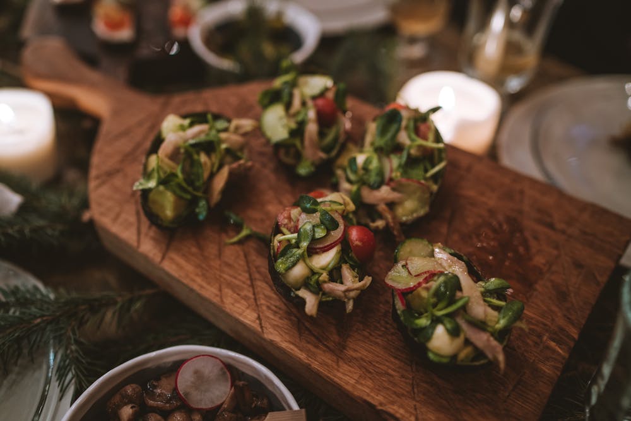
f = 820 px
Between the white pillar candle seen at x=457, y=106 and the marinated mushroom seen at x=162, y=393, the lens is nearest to the marinated mushroom.
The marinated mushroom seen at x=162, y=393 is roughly 2 cm across.
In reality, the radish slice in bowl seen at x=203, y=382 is 3 cm wide.
